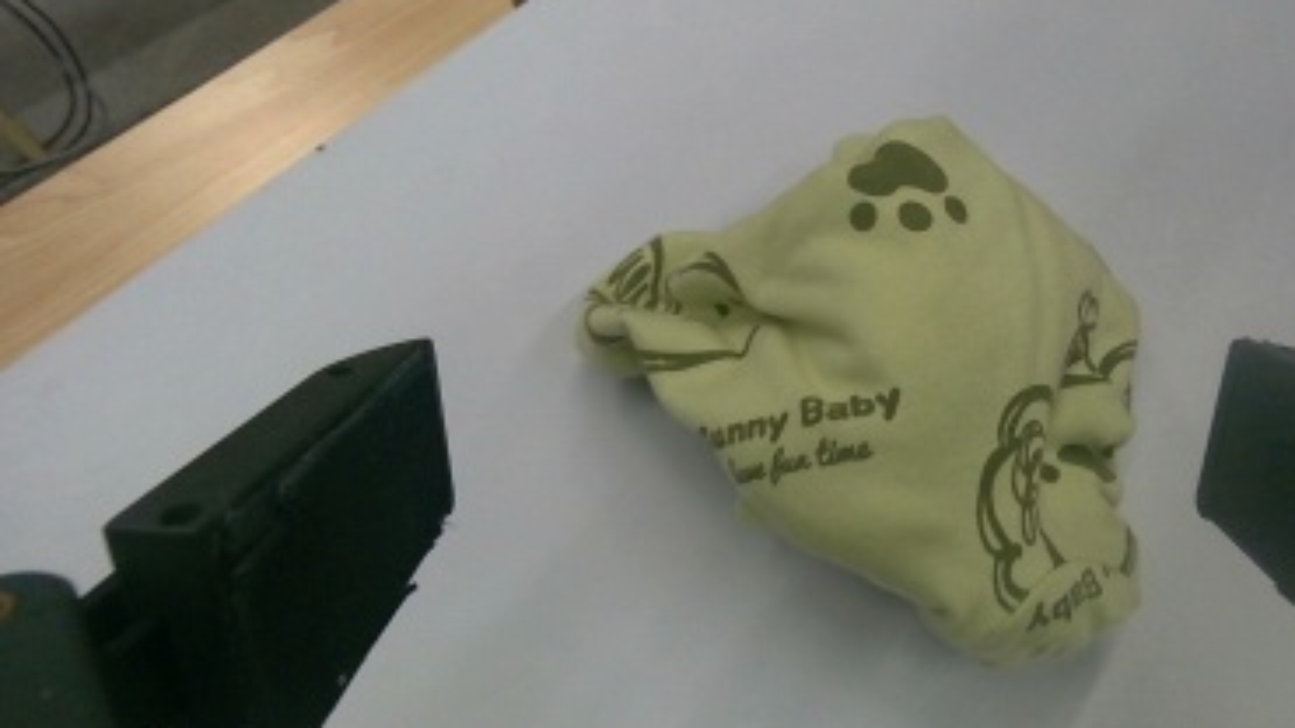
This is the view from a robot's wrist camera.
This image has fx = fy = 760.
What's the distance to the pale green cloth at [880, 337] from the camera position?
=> That's 16.0 centimeters.
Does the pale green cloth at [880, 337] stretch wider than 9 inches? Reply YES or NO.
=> NO
